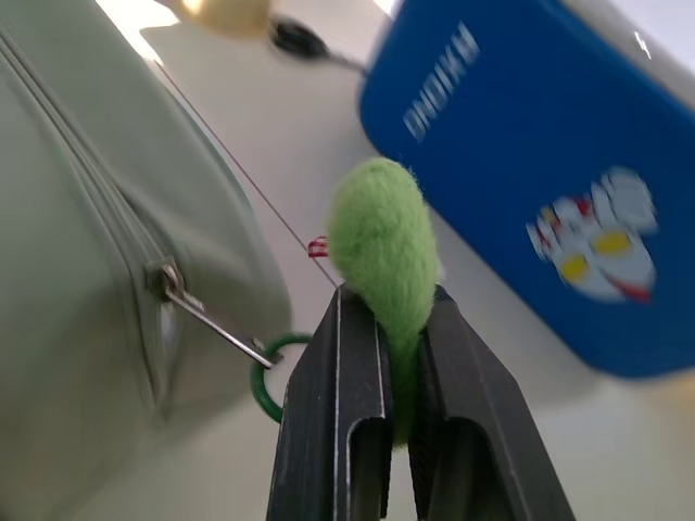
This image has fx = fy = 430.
| depth at the point at x=389, y=340 | 69 mm |
| green plush keychain position in the image | x=383, y=233 |
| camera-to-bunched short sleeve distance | Not visible |
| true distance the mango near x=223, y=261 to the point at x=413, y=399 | Not found |
